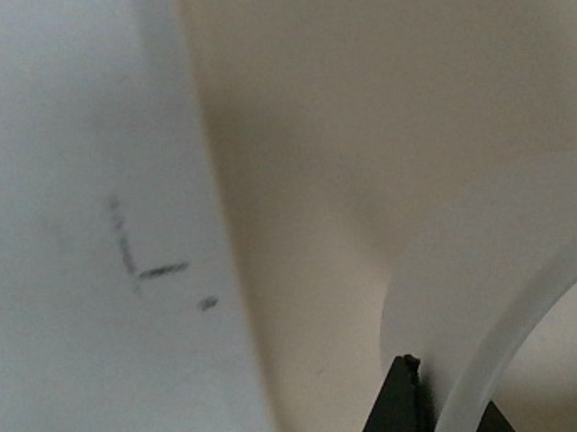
> Tell me the distance between the camera and the plate near 322,61. Round it. Spell it out.
twenty-four centimetres
> Range to pixel 185,105? Round it. Spell it out.
twenty-four centimetres
> Pixel 478,412 and pixel 381,163: which one is nearer to the camera?
pixel 478,412
> I'd like the distance from the camera to pixel 145,251. Round it. Spell it out.
twenty-four centimetres
> Find the distance between pixel 170,194 and the camera. Round it. Spell it out.
twenty-four centimetres
